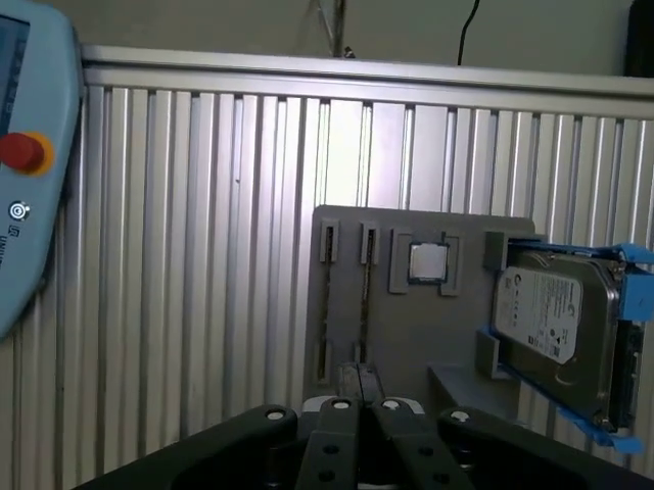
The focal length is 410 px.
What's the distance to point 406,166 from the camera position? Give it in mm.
Around 372mm.

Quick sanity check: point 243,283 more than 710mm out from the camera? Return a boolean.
false

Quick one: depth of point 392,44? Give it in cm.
Its depth is about 91.6cm.

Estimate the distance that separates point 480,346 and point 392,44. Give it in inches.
Looks like 30.8in.

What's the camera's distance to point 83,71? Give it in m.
The depth is 0.362m.

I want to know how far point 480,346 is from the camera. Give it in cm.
36.5cm, roughly.

